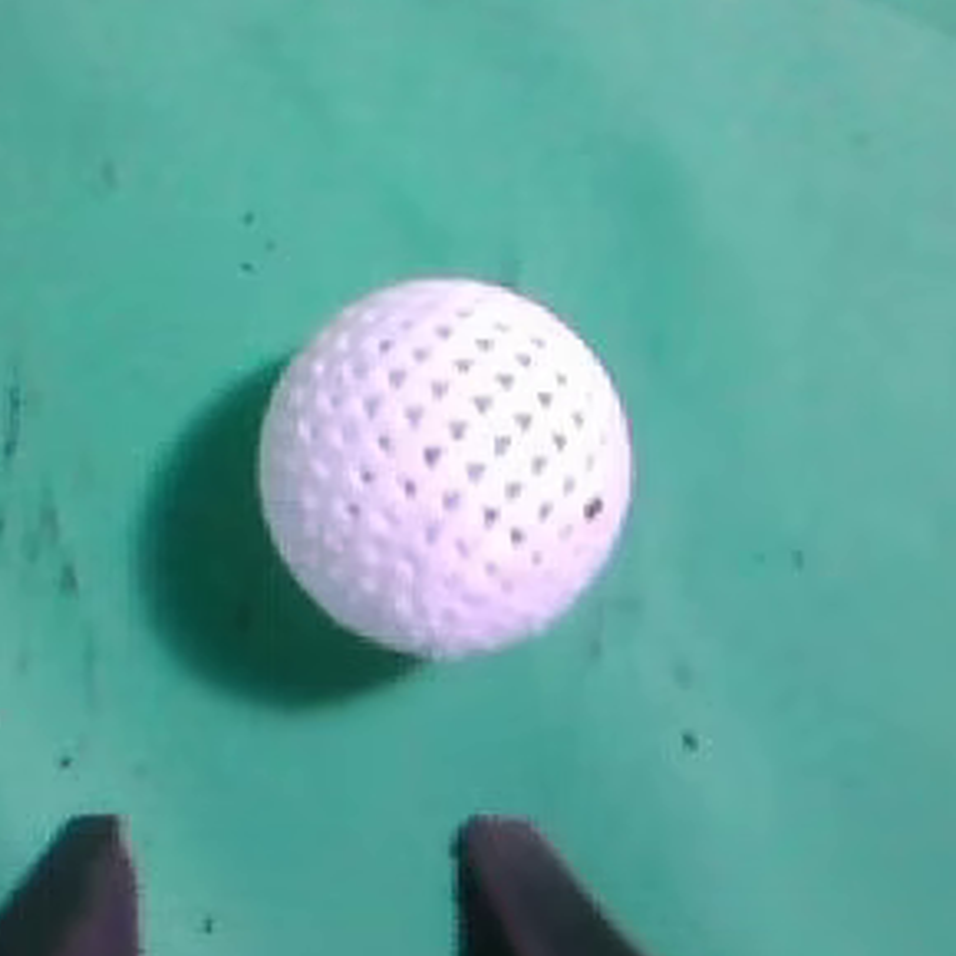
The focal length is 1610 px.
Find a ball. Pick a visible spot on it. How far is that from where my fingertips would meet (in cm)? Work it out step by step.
Where the fingertips would meet: pixel (282, 804), depth ~ 12.1 cm
Ball: pixel (446, 459), depth ~ 16.2 cm
Ahead = object depth - fingertip depth = 16.2 - 12.1 = 4.1 cm
Right of the fingertips ~ 1.6 cm
Down from the fingertips ~ -2.6 cm
Total distance = sqrt(ahead**2 + right**2 + down**2) = sqrt(4.1**2 + 1.6**2 + (-2.6)**2) = 5.1 cm
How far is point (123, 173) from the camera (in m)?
0.20
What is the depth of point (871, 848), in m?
0.20
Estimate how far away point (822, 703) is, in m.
0.20
